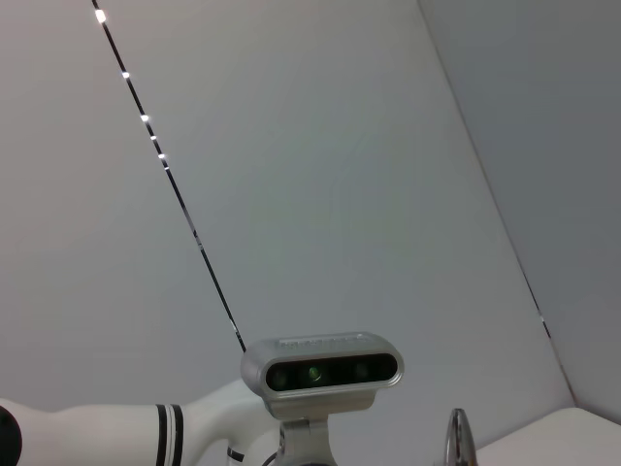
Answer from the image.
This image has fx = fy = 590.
[request] depth of the surface at (91, 166)
In inches, please.
[reply] Approx. 29.2in
[request] What distance is the surface at (260, 98) from the camera at in inches?
[reply] Approx. 30.7in
[request] Estimate the true distance between the surface at (243, 46) and the surface at (49, 117). In inches, please.
[reply] Approx. 10.2in
